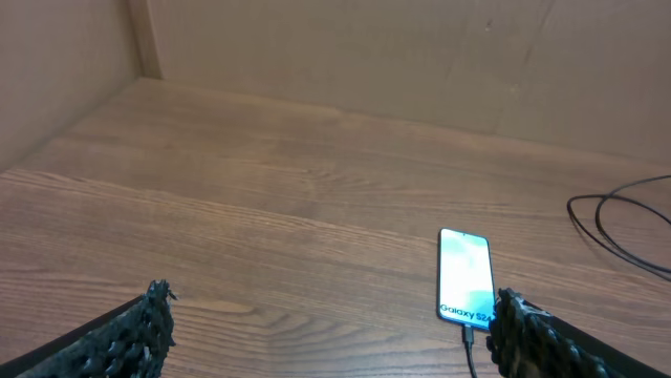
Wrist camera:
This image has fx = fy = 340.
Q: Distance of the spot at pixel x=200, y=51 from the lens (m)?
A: 0.782 m
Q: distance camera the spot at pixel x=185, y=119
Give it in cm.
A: 71.3 cm
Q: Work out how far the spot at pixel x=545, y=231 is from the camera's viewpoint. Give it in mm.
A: 575 mm
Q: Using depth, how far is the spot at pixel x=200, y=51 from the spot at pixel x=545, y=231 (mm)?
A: 800 mm
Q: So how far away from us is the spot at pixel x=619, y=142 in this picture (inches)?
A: 30.9 in
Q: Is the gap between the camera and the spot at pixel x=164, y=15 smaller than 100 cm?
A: yes
